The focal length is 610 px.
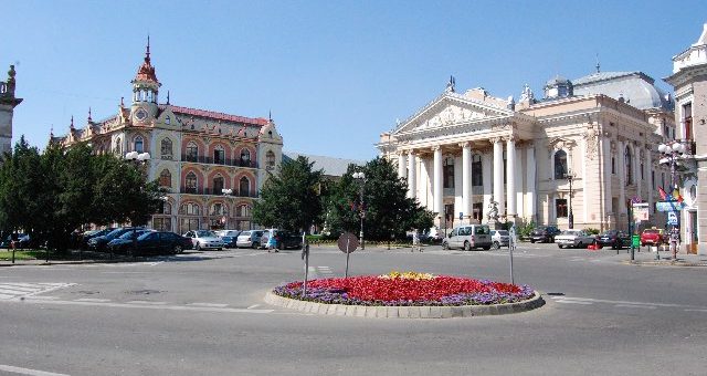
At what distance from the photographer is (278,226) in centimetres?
6650

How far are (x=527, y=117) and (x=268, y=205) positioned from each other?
3104cm

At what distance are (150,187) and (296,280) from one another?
2206cm

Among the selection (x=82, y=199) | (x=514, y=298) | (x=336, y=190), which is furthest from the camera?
(x=336, y=190)

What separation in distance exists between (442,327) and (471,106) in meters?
65.1

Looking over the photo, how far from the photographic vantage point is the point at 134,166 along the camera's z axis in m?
38.2

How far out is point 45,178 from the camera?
104ft

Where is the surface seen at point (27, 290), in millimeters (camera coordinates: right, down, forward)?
(-8950, 2802, 16812)

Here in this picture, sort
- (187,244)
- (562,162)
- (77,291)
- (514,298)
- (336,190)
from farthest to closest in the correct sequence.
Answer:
(562,162)
(336,190)
(187,244)
(77,291)
(514,298)

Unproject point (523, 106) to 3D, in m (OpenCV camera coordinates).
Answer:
(20.31, -9.72, 73.44)

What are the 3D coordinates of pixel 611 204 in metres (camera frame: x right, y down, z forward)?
(28.29, 1.76, 67.25)

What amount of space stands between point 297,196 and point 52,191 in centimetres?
3575

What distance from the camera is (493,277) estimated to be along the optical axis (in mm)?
21562

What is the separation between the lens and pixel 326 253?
38.8m

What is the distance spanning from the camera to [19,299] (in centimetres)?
1480

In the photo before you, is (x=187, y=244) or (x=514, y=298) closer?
(x=514, y=298)

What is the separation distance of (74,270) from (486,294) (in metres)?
18.2

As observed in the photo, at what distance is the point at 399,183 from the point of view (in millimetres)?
57156

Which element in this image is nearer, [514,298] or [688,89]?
[514,298]

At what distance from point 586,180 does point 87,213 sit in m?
52.6

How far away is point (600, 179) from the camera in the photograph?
6594cm

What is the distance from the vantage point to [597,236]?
48.2 m

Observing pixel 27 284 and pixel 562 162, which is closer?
pixel 27 284
